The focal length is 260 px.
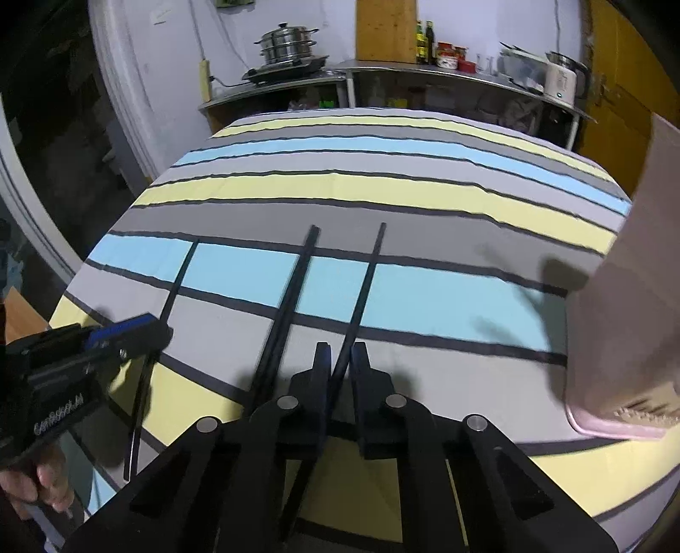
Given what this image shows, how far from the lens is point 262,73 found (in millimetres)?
833

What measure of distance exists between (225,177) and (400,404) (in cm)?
29.4

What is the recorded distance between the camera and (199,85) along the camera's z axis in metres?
0.85

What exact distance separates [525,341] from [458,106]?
141.5 centimetres

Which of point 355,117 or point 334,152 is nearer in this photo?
point 334,152

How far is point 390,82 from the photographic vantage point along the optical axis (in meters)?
1.00

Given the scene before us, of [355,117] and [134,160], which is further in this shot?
[134,160]

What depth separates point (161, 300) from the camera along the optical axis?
16.7cm

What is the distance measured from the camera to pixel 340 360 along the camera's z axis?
0.417 feet

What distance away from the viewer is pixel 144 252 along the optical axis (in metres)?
0.21

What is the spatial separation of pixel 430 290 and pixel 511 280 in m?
0.06

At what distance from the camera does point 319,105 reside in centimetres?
94.8

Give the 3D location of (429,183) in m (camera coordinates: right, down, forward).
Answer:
(0.081, -0.091, 0.210)

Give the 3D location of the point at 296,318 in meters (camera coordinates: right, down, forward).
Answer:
(-0.023, 0.018, 0.144)

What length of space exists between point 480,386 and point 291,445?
94 mm

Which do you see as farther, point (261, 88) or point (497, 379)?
point (261, 88)

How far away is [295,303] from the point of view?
0.495ft

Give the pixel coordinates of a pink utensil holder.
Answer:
(629, 298)
